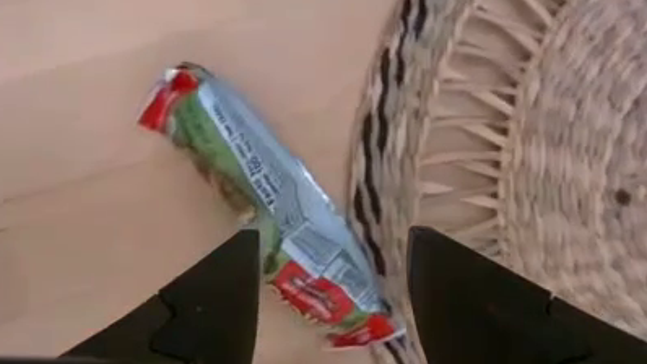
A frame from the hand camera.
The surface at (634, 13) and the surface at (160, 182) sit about 221 millimeters from each other.
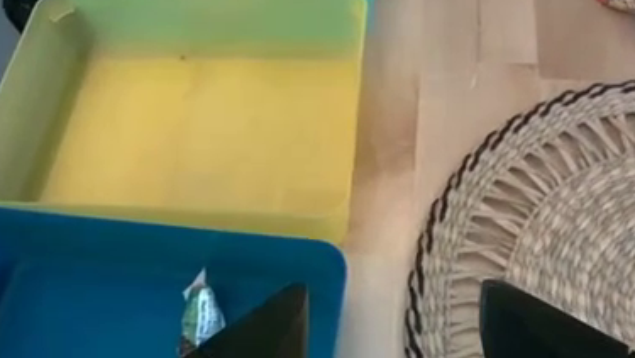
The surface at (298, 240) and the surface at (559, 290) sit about 171 millimeters from each other.
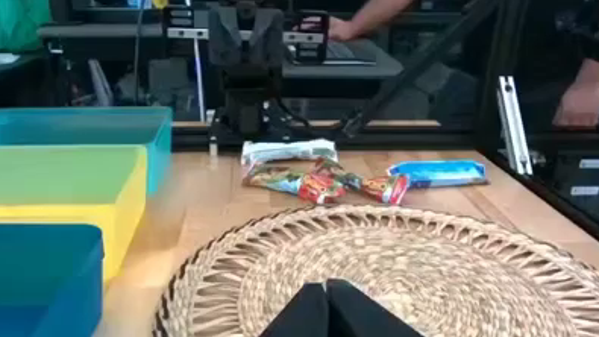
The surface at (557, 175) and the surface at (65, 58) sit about 967 millimeters from each other.
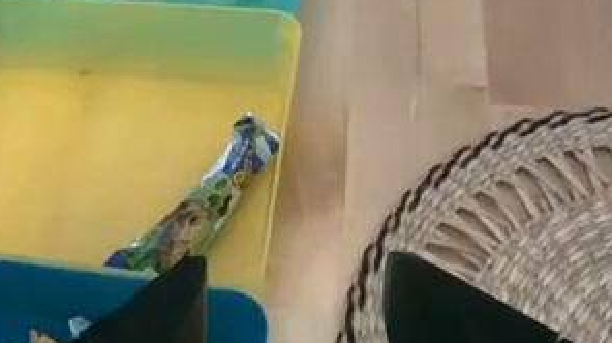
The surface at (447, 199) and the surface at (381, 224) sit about 43 millimeters from each other.
